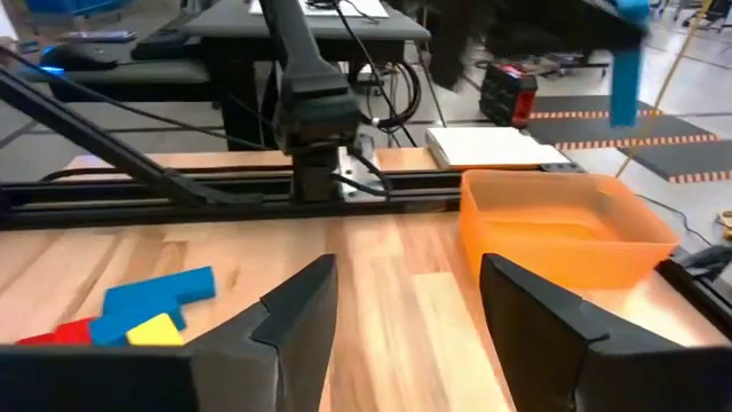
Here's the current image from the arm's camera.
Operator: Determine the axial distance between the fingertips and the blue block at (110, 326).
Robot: approx. 13.9 cm
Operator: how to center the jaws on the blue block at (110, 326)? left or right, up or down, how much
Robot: 21.5 cm left and 13.2 cm down
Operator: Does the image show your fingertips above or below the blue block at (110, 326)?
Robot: above
